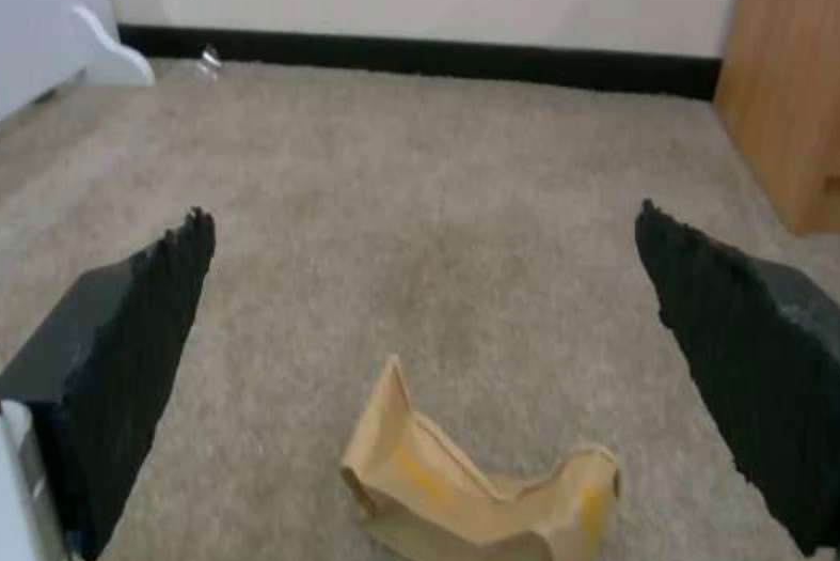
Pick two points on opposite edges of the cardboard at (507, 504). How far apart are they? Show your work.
Real size ≈ 15.0 cm
Edge pixels: (351, 436), (598, 544)
Apparent size = √((598 − 351)² + (544 − 436)²) = 270 px
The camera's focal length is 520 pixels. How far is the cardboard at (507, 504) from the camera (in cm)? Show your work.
Depth = focal length × real size / apparent size = 520 × 15.0 / 270 = 28.9 cm
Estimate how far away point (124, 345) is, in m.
0.081
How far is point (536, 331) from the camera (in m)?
0.506
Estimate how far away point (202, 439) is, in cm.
42.9
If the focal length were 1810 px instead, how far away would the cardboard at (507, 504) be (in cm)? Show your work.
Depth = focal length × real size / apparent size = 1810 × 15.0 / 270 = 100.6 cm
